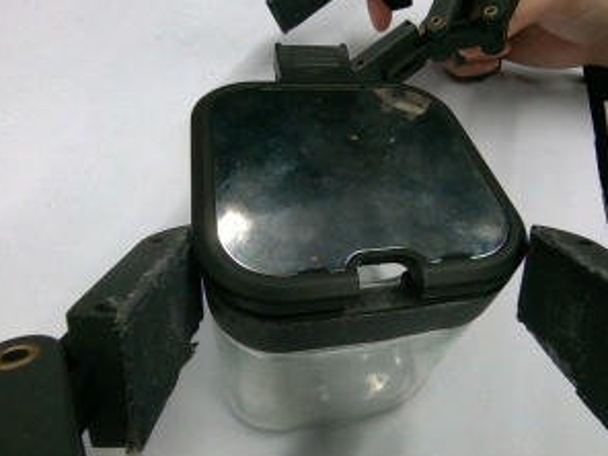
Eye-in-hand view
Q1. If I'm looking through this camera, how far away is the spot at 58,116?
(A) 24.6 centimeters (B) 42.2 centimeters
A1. A

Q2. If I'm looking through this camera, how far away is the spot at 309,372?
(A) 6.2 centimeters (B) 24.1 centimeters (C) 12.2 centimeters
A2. C

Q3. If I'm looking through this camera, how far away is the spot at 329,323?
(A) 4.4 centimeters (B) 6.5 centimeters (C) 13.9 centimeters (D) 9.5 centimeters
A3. D

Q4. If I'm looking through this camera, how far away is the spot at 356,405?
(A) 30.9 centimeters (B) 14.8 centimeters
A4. B

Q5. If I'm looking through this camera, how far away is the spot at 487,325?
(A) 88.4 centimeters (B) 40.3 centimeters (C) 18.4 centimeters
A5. C

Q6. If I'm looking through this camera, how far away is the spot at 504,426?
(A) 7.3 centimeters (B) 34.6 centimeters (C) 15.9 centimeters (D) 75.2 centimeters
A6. C

